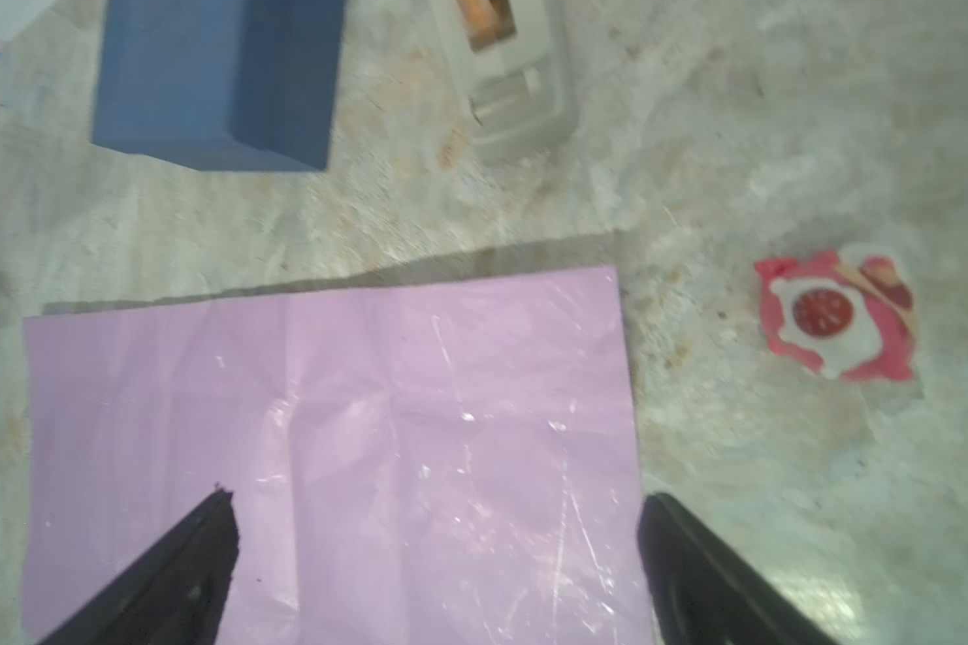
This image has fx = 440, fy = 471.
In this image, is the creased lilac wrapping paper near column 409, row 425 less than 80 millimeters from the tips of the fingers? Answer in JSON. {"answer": false}
